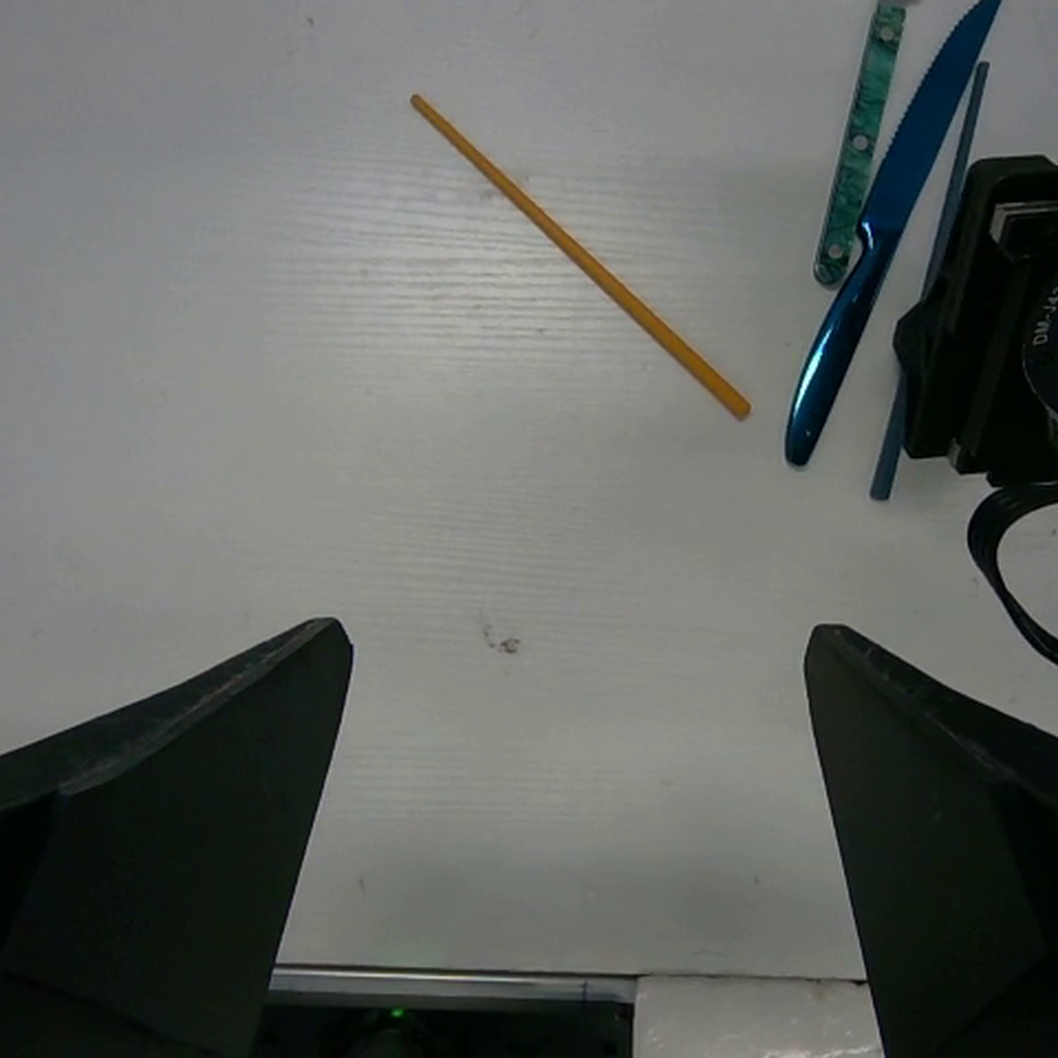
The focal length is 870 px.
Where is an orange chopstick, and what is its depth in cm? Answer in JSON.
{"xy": [569, 245], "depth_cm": 34.8}
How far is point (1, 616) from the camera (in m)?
0.349
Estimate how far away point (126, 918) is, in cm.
8.3
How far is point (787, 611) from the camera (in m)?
0.355
